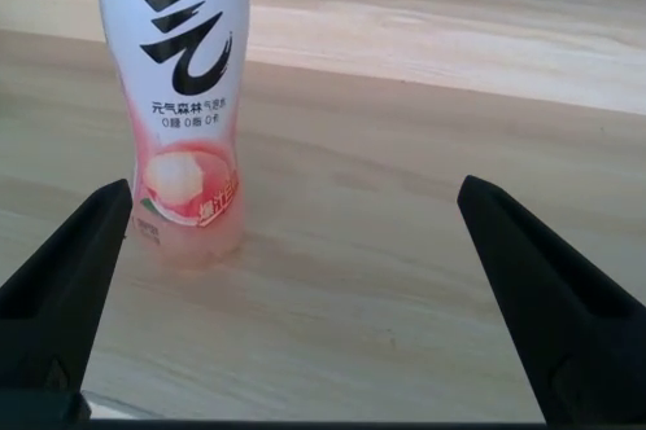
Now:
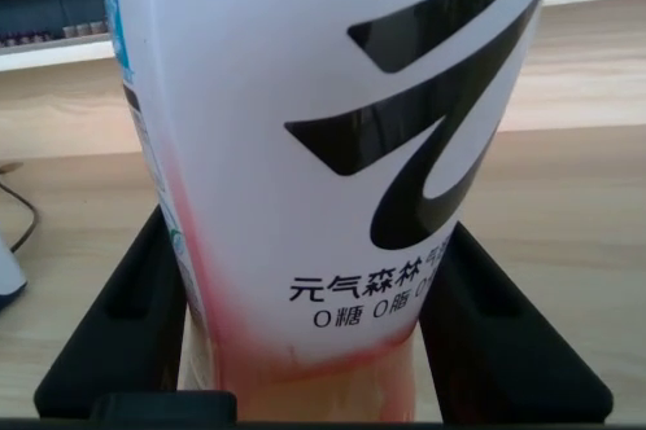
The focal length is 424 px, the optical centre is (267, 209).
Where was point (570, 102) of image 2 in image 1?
[531, 71]
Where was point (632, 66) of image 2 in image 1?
[596, 44]
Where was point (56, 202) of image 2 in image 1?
[8, 70]
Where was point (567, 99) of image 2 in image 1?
[529, 67]
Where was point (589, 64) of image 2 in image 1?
[556, 33]
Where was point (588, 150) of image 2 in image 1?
[530, 118]
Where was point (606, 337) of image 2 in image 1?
[456, 261]
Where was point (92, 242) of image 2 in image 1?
[29, 109]
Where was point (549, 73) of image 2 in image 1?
[517, 35]
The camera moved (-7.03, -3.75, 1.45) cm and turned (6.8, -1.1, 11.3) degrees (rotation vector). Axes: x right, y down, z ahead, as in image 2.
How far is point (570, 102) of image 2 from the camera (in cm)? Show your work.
Same point in image 1: (531, 71)
Lens distortion: small
With the camera's turn undone = (531, 71) rotated by (-6.8, 1.1, -11.3) degrees = (506, 75)
Shift in x = 506 − 570 = -64 px
Pixels from centre = 506 − 267 = 239 px
Depth = (focal length × move right − pixels from centre × move ahead) ÷ shift = (424 × (-7.03) − 239 × 1.45) ÷ (-64) = (-2980.72 − 346.55) ÷ (-64) = -3327.27 ÷ (-64) = 52.0 cm
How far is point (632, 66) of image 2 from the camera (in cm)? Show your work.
Same point in image 1: (596, 44)
Lens distortion: small
With the camera's turn undone = (596, 44) rotated by (-6.8, 1.1, -11.3) degrees = (561, 38)
Shift in x = 561 − 632 = -71 px
Pixels from centre = 561 − 267 = 294 px
Depth = (focal length × move right − pixels from centre × move ahead) ÷ shift = (424 × (-7.03) − 294 × 1.45) ÷ (-71) = (-2980.72 − 426.3) ÷ (-71) = -3407.02 ÷ (-71) = 48.0 cm
